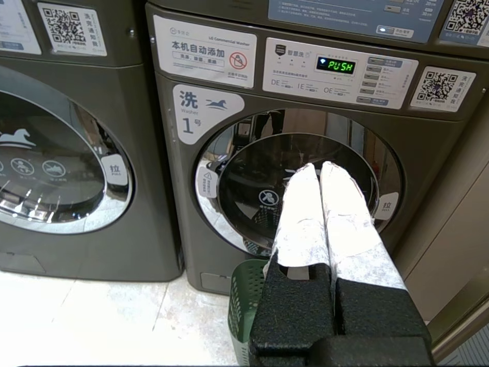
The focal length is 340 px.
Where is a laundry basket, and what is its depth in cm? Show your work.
Pixel: (246, 284)
Edges: (235, 352), (251, 260)
Size in pixels = sqrt((251 - 235)^2 + (352 - 260)^2) = 93 px
Real size ≈ 27.7 cm
Depth = focal length * real size / size in pixels = 340 * 27.7 / 93 = 101.3 cm
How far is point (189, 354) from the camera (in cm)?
109.7
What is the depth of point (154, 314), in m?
1.173
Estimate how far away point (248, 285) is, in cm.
102.1
